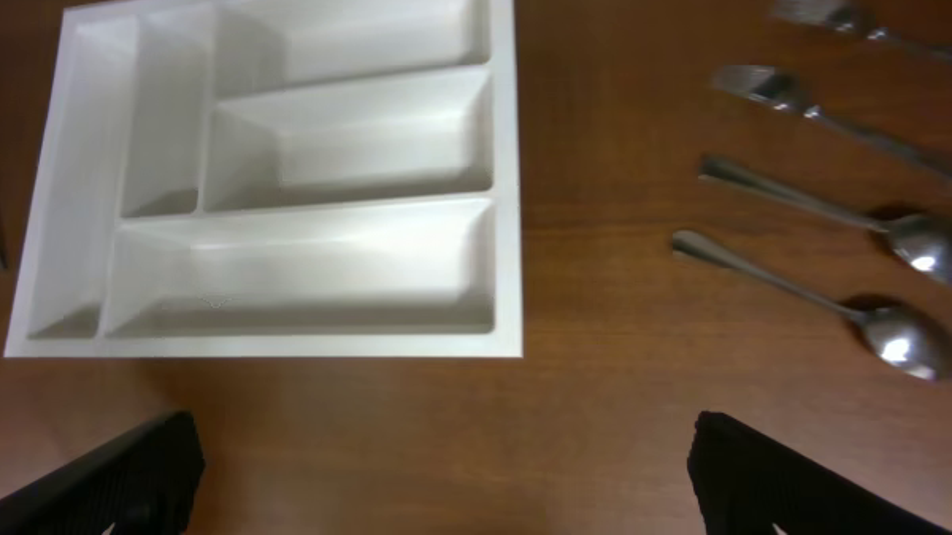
1. Between saying the shiny metal handle located at [724, 170] is on the photo's right and saying it is on the photo's left, which is accurate, the first or the second?
The first.
2. Which image direction, left or right, takes a centred tool away from the spoon located at [908, 342]?
Left.
3. If a horizontal line sweeps down the photo from its top edge, which would it touch first, the spoon located at [908, 342] or the shiny metal handle located at [724, 170]?
The shiny metal handle.
4. If rows were numbered upward starting from the bottom edge, which of the spoon located at [908, 342] or the shiny metal handle located at [724, 170] would be in a lower-numbered row?
The spoon.
5. Because of the shiny metal handle located at [724, 170], which side of the frame is the safe lane, left or right?
Left.
6. If the arm reached for the image centre instead of the spoon located at [908, 342], which way would it need to shift to reach the spoon located at [908, 342], left or right?
Right.
